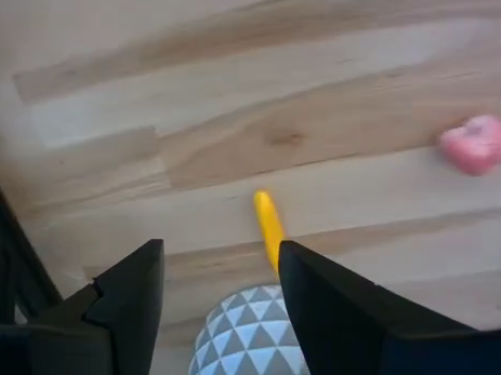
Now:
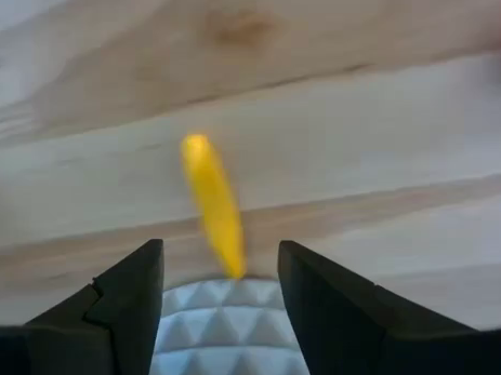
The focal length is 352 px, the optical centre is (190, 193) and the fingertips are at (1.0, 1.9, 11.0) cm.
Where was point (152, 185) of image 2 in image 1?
[233, 220]
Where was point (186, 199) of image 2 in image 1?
[254, 229]
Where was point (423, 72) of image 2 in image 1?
[390, 157]
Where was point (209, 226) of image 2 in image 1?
[268, 247]
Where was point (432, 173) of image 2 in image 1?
[405, 213]
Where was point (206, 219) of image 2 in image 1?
[266, 242]
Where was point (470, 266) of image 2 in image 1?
[443, 277]
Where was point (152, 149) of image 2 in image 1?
[231, 199]
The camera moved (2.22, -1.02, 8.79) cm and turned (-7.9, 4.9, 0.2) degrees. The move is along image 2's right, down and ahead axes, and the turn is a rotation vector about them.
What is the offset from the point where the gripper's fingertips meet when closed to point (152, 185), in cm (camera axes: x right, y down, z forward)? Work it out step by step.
Match in image 1: (233, 220)
Lens distortion: small
Corrected for the turn = (233, 220) rotated by (7.9, -4.9, -0.2) degrees = (203, 171)
Disparity in x = 203 - 152 = 51 px
Pixels from centre = 203 - 190 = 13 px
Depth = (focal length * move right - pixels from centre * move ahead) / disparity = (352 * 2.22 - 13 * 8.79) / 51 = (781.44 - 114.27) / 51 = 667.17 / 51 = 13.1 cm
Right of the camera = (x - centre x) * depth / focal length = (152 - 190) * 13.1 / 352 = -1.4 cm
Down from the camera = (y - centre y) * depth / focal length = (185 - 193) * 13.1 / 352 = -0.3 cm
From the fingertips = (right, down, depth) - fingertips = (-1.4, -0.3, 13.1) - (1.0, 1.9, 11.0) = (-2.4, -2.2, 2.1) cm
Between the fingers? no
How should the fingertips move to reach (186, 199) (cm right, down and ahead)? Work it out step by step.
Match in image 1: (254, 229)
Lens distortion: small
Corrected for the turn = (254, 229) rotated by (7.9, -4.9, -0.2) degrees = (223, 180)
Disparity in x = 223 - 186 = 37 px
Pixels from centre = 223 - 190 = 33 px
Depth = (focal length * move right - pixels from centre * move ahead) / disparity = (352 * 2.22 - 33 * 8.79) / 37 = (781.44 - 290.07) / 37 = 491.37 / 37 = 13.3 cm
Right of the camera = (x - centre x) * depth / focal length = (186 - 190) * 13.3 / 352 = -0.2 cm
Down from the camera = (y - centre y) * depth / focal length = (199 - 193) * 13.3 / 352 = 0.2 cm
From the fingertips = (right, down, depth) - fingertips = (-0.2, 0.2, 13.3) - (1.0, 1.9, 11.0) = (-1.2, -1.7, 2.3) cm
Between the fingers? no
